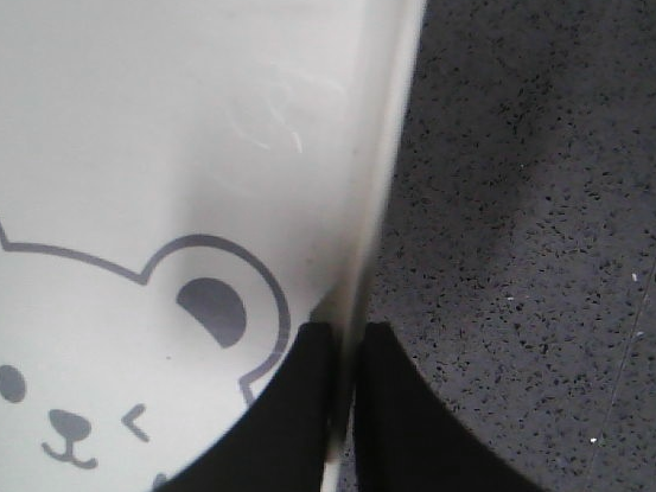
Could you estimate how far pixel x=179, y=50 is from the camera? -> 12.8 cm
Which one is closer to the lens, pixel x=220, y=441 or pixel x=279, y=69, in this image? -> Pixel x=220, y=441
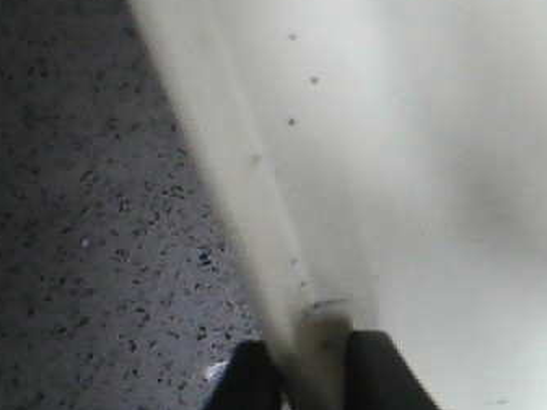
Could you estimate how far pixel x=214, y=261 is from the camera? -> 26.3 cm
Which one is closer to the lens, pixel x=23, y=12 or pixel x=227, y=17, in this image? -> Pixel x=227, y=17
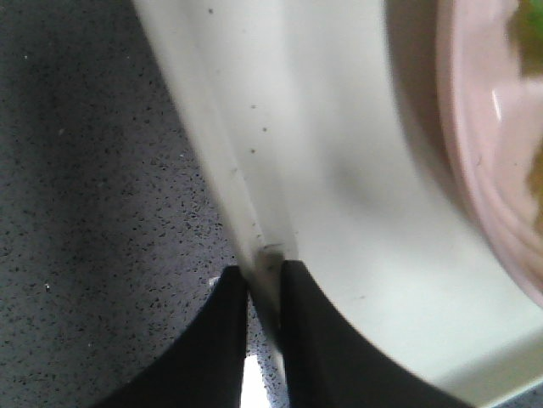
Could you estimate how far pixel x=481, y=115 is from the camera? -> 13.0 cm
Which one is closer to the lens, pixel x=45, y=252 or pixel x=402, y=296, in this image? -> Pixel x=402, y=296
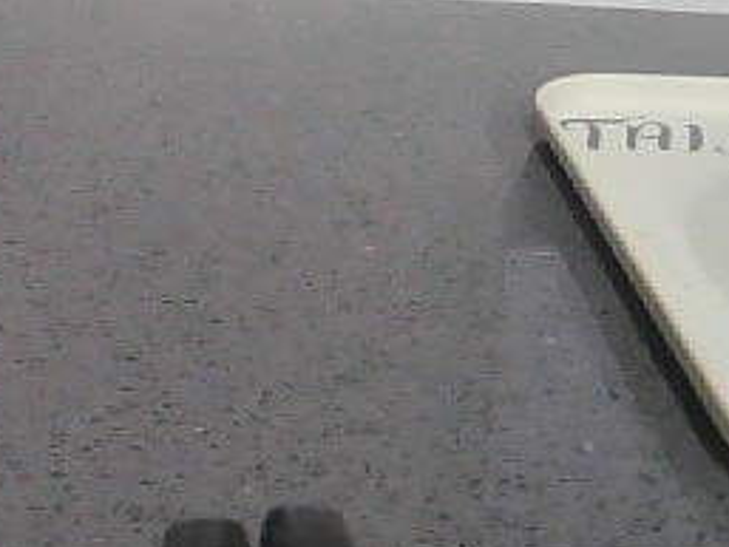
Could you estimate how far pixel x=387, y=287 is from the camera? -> 39.5 cm
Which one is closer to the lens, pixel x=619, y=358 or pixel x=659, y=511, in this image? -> Pixel x=659, y=511
